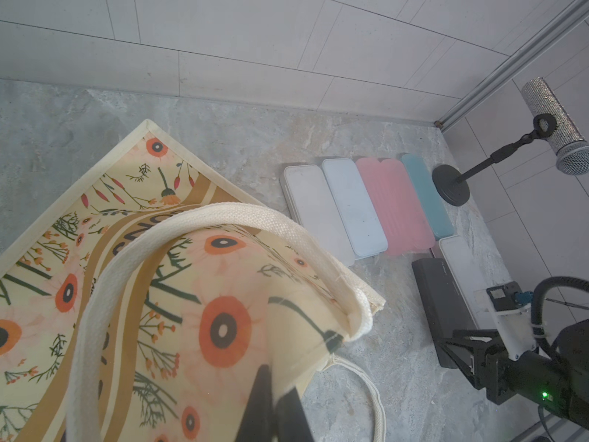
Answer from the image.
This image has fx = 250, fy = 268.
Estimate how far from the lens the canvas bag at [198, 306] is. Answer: 13.5 centimetres.
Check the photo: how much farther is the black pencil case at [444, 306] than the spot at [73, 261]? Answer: 23.8 centimetres.
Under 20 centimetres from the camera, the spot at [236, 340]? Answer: Yes.
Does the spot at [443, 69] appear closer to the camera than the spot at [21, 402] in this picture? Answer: No.
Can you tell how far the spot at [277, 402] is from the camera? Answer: 7.1 centimetres.
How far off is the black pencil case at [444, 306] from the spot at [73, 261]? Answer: 62.8 centimetres.
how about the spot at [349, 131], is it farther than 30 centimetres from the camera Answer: Yes.
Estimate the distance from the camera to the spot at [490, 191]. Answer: 75.8 centimetres.
